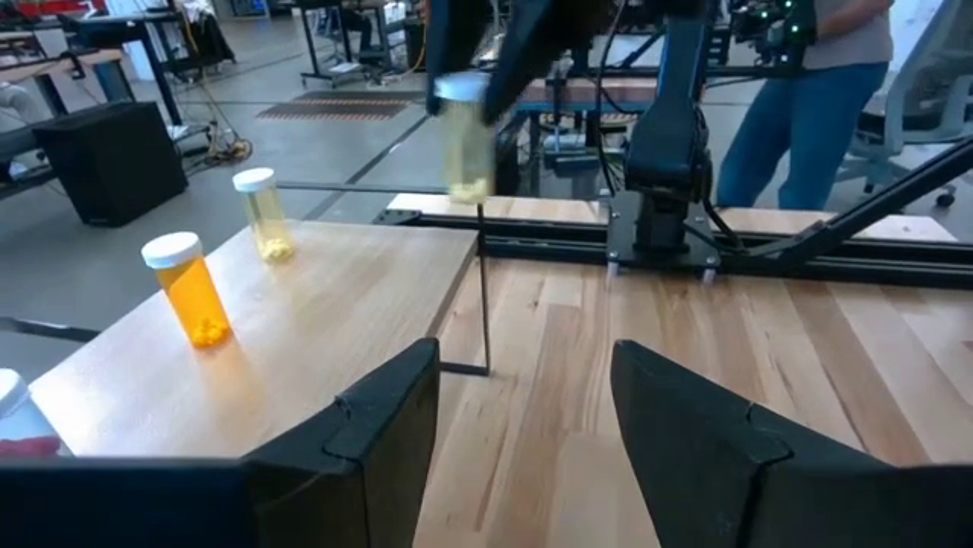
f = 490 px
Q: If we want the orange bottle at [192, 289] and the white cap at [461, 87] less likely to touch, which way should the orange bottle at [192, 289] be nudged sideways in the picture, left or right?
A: left
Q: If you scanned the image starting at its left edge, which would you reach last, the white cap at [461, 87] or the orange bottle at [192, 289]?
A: the white cap
